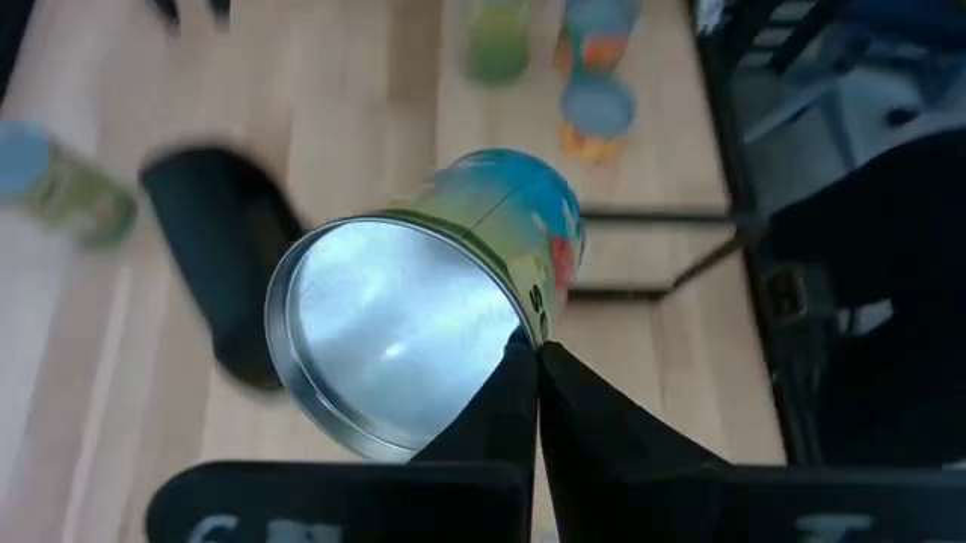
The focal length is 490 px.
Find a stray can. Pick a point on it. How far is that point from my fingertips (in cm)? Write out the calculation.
Where the fingertips would meet: at (532, 361), depth ≈ 11.0 cm
Stray can: at (598, 100), depth ≈ 41.3 cm
Forward = object depth - fingertip depth = 41.3 - 11.0 = 30.3 cm
Right of the fingertips ≈ 8.4 cm
Down from the fingertips ≈ -16.8 cm
Straight-line distance = sqrt(forward^2 + right^2 + down^2) = sqrt(30.3^2 + 8.4^2 + (-16.8)^2) = 35.6 cm
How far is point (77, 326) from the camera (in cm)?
40.9
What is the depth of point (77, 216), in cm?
39.4
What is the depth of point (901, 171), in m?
0.683
